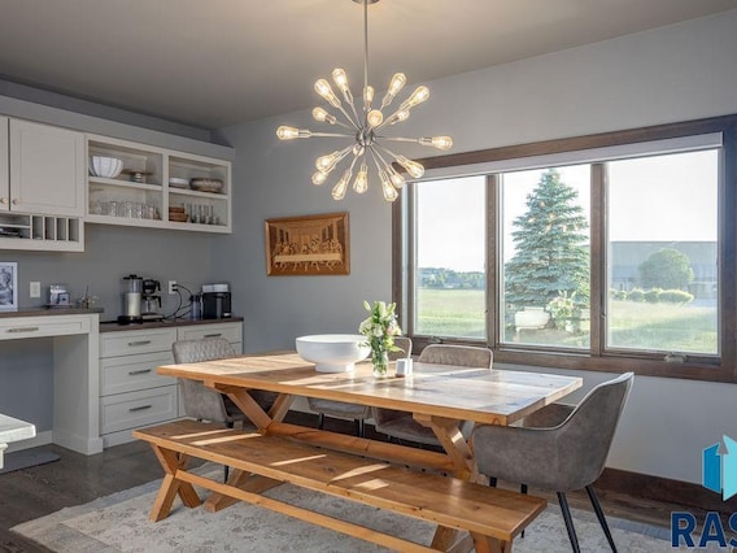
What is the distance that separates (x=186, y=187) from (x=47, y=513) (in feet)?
9.49

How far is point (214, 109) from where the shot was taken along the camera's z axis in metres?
4.78

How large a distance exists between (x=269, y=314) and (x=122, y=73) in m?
2.22

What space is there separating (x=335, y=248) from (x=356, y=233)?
0.23 meters

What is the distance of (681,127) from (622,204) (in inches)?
20.5

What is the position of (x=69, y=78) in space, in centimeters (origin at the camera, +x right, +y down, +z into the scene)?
(-209, -139, 404)

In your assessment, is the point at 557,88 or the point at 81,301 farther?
the point at 81,301

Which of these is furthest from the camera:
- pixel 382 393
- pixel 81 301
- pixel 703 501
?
pixel 81 301

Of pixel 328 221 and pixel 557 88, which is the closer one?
pixel 557 88

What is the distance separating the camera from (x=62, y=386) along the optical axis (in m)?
4.28

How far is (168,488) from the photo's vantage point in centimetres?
296

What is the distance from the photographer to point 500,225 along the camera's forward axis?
390cm

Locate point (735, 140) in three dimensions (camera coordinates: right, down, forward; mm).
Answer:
(1905, -705, 2982)

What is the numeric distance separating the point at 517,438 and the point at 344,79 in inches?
66.5

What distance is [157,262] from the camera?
5083 millimetres

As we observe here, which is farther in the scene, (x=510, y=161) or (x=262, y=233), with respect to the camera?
(x=262, y=233)

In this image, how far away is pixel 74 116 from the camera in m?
4.14

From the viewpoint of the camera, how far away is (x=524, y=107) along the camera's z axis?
368 cm

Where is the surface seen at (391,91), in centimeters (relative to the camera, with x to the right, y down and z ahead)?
(10, -81, 251)

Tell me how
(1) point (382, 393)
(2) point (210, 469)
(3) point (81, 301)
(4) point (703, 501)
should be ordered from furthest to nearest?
(3) point (81, 301) → (2) point (210, 469) → (4) point (703, 501) → (1) point (382, 393)

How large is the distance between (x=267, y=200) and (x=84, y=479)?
2.61 metres

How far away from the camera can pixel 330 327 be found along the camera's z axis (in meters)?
4.67

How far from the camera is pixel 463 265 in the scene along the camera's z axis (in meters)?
4.07
